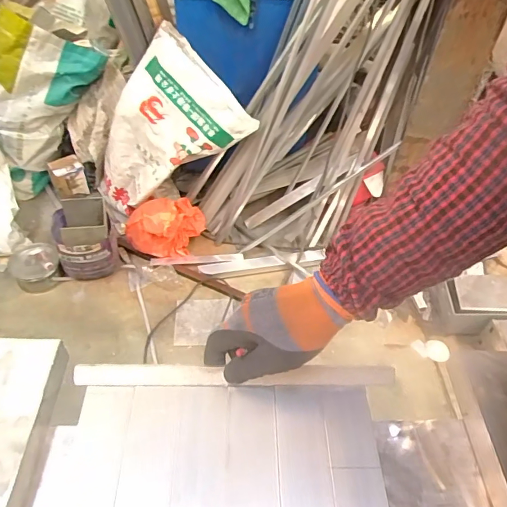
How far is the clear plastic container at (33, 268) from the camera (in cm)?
150.2
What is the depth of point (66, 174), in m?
1.711
